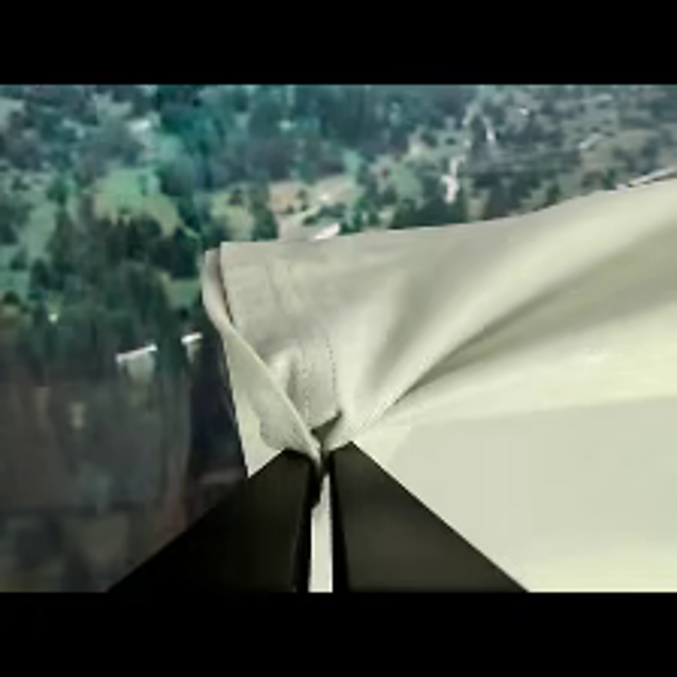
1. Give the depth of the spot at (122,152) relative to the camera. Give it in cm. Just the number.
27.3
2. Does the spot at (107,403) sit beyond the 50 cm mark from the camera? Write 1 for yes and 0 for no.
0
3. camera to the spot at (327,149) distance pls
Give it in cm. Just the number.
28.1
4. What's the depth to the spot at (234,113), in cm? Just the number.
27.3
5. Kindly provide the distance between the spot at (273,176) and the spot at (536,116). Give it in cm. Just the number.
10.7
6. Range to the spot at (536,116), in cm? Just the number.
28.8
